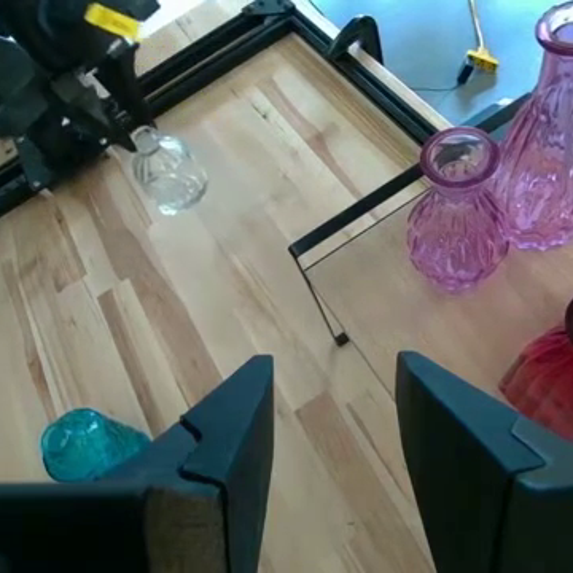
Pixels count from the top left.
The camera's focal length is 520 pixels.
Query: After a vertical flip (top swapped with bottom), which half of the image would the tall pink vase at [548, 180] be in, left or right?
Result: right
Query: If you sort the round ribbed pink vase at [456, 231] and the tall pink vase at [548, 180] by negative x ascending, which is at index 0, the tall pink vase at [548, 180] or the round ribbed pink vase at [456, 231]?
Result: the tall pink vase
